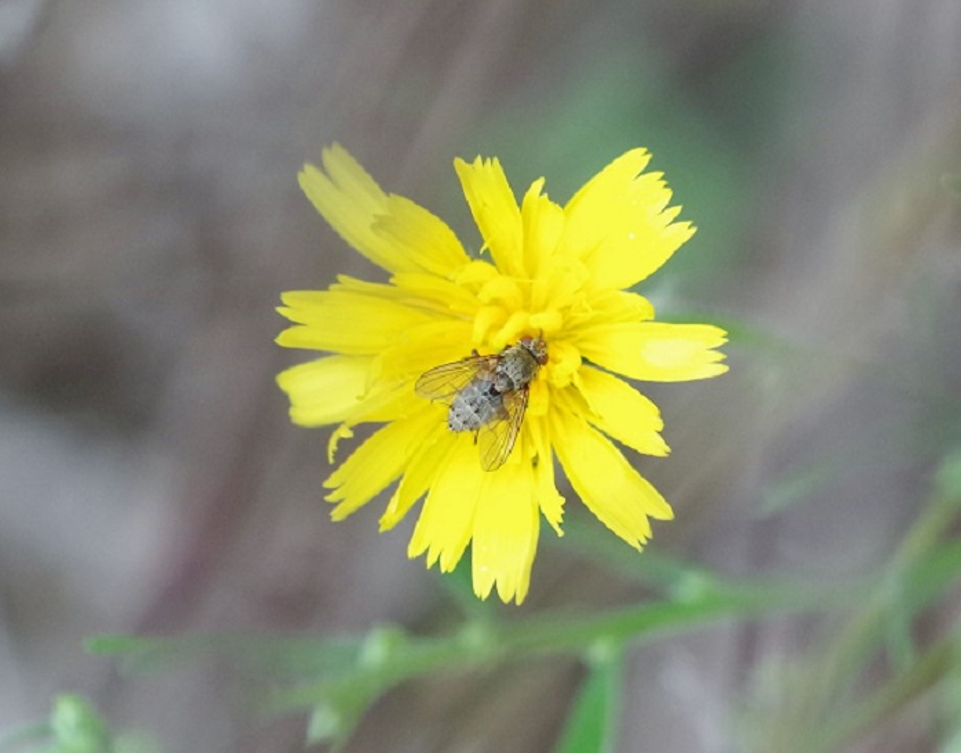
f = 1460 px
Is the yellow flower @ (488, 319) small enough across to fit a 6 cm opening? Yes.
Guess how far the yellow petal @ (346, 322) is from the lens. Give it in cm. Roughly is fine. 8 cm.
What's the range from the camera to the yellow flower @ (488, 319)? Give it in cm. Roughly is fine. 8 cm.
